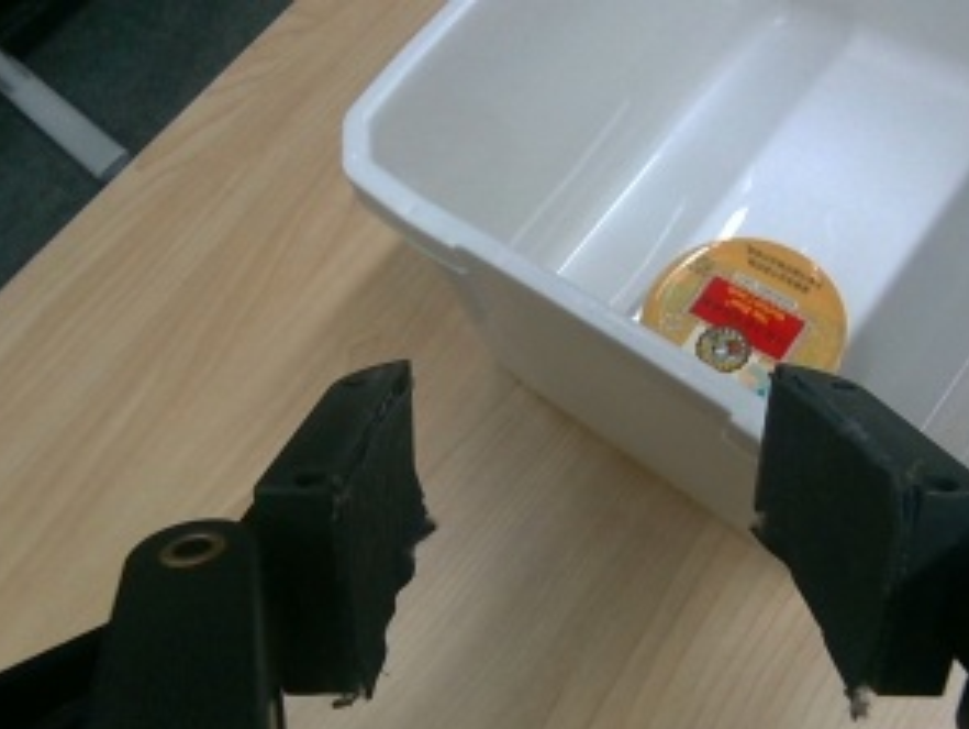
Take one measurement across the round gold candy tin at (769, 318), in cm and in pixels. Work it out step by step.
True size ≈ 6.5 cm
Opposite edges: (678, 261), (836, 361)
Size in pixels = sqrt((836 - 678)^2 + (361 - 261)^2) = 187 px
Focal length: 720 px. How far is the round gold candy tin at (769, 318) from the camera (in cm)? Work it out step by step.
Depth = focal length * true size / size in pixels = 720 * 6.5 / 187 = 25.0 cm
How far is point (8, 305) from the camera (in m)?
0.358
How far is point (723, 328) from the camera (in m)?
0.247
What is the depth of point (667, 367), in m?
0.141
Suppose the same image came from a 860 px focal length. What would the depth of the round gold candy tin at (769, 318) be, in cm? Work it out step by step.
Depth = focal length * true size / size in pixels = 860 * 6.5 / 187 = 29.9 cm
